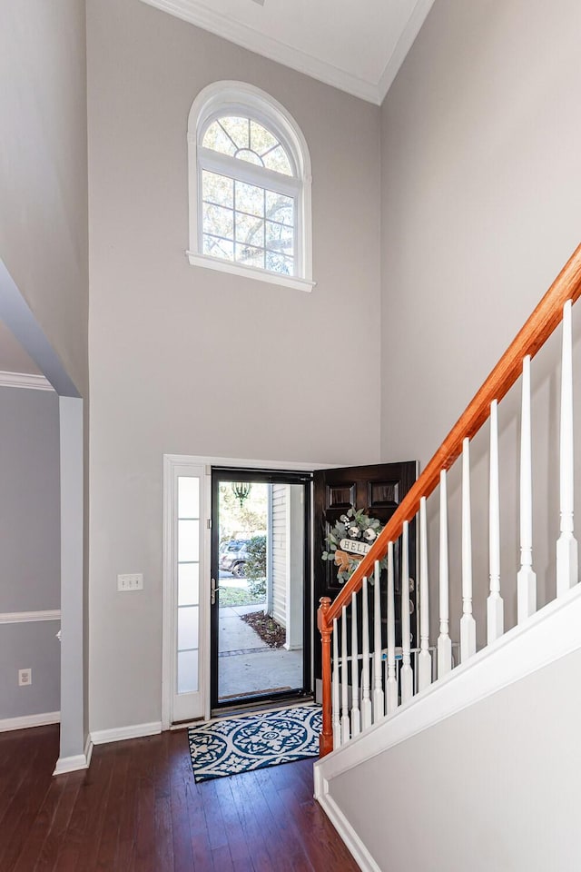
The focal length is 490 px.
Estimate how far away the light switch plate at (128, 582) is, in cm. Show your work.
Endpoints: (116, 582), (143, 582)
Real span ≈ 18.9 cm
Span in pixels = 143 - 116 = 27 px
Distance = focal length · real span / span in pixels = 490 · 18.9 / 27 = 343.0 cm
